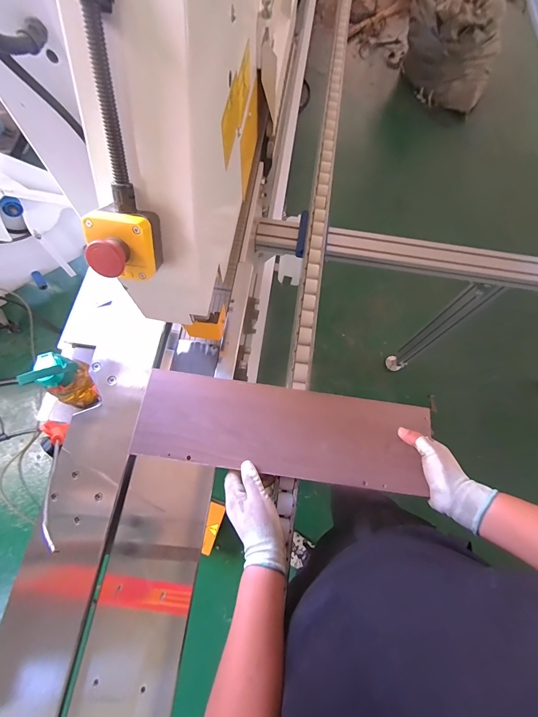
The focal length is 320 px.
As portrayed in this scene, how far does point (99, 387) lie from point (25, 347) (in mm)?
1524

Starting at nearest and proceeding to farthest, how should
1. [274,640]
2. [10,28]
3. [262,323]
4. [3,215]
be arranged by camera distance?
[274,640] < [10,28] < [262,323] < [3,215]

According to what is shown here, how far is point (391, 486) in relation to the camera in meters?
0.517

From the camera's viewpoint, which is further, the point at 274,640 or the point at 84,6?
the point at 274,640

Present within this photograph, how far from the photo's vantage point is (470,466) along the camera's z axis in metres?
1.451

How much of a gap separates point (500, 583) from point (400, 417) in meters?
0.292

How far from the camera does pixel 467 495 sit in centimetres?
46.0

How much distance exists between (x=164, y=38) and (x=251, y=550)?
0.592 m

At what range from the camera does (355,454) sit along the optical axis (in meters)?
0.536

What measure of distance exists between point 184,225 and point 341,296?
1.368 meters

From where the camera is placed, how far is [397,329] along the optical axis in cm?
163.4

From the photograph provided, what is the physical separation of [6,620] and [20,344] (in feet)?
5.231

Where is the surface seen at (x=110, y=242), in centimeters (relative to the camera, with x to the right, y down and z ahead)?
(-16.3, -11.9, 32.7)

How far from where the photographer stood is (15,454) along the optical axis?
144.8 cm

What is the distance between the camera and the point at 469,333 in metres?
1.766

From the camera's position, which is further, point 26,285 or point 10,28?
point 26,285

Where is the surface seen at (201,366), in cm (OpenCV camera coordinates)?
(-12.6, 1.5, 59.8)

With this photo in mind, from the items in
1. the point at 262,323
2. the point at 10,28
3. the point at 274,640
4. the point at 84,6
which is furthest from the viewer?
the point at 262,323

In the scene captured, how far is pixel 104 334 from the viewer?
99.6 centimetres

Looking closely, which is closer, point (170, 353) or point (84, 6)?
point (84, 6)

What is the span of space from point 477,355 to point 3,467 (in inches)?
95.74

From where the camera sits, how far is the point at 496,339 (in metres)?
1.678

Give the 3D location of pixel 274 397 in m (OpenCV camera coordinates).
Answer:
(0.009, 0.067, 0.554)
